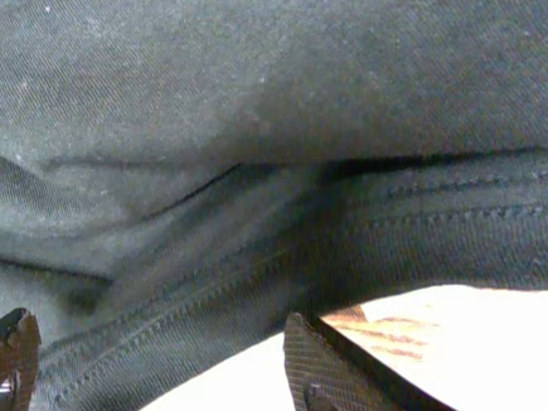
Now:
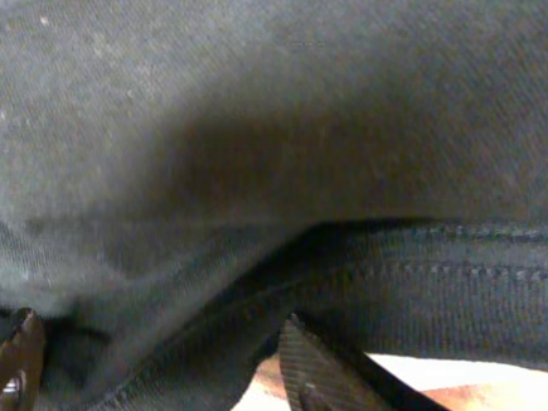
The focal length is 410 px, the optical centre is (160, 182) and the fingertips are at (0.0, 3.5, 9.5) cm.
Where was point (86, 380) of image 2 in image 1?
[95, 308]
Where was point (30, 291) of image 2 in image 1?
[46, 238]
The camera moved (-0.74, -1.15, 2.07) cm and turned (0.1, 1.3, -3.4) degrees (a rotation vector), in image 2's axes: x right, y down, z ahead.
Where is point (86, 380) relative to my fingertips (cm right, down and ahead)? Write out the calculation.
In image 1: (95, 308)
Lens distortion: small
Without the rotation = (95, 308) rotated by (-0.1, -1.3, 3.4) degrees = (78, 305)
Disparity in y = 305 - 380 = -75 px
Pixels from centre = 305 - 182 = 123 px
Depth = (focal length * move down - pixels from centre * move ahead) / disparity = (410 * (-1.15) - 123 * 2.07) / (-75) = (-471.5 - 254.61) / (-75) = -726.11 / (-75) = 9.7 cm
Right of the camera = (x - centre x) * depth / focal length = (86 - 160) * 9.7 / 410 = -1.8 cm
Down from the camera = (y - centre y) * depth / focal length = (380 - 182) * 9.7 / 410 = 4.7 cm
From the fingertips = (right, down, depth) - fingertips = (-1.8, 4.7, 9.7) - (0.0, 3.5, 9.5) = (-1.8, 1.2, 0.2) cm
Between the fingers? maybe
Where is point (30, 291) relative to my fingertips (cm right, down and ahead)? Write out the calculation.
In image 1: (46, 238)
Lens distortion: small
Without the rotation = (46, 238) rotated by (-0.1, -1.3, 3.4) degrees = (33, 232)
Disparity in y = 232 - 291 = -59 px
Pixels from centre = 232 - 182 = 50 px
Depth = (focal length * move down - pixels from centre * move ahead) / disparity = (410 * (-1.15) - 50 * 2.07) / (-59) = (-471.5 - 103.5) / (-59) = -575 / (-59) = 9.7 cm
Right of the camera = (x - centre x) * depth / focal length = (30 - 160) * 9.7 / 410 = -3.1 cm
Down from the camera = (y - centre y) * depth / focal length = (291 - 182) * 9.7 / 410 = 2.6 cm
From the fingertips = (right, down, depth) - fingertips = (-3.1, 2.6, 9.7) - (0.0, 3.5, 9.5) = (-3.1, -0.9, 0.2) cm
Between the fingers? maybe
